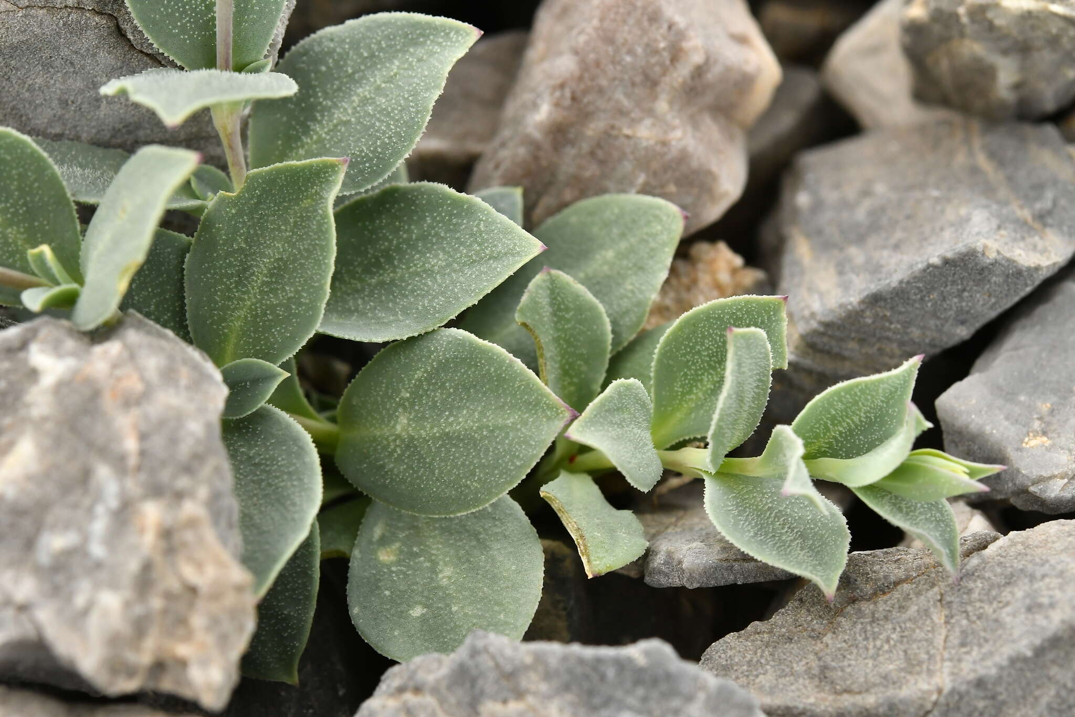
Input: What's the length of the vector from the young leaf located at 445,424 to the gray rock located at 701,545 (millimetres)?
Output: My estimate is 33 mm.
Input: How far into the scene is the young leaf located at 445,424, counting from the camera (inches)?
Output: 6.6 in or so.
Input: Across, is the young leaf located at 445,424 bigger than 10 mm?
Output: Yes
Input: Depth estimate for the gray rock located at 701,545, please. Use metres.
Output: Close to 0.171 m.
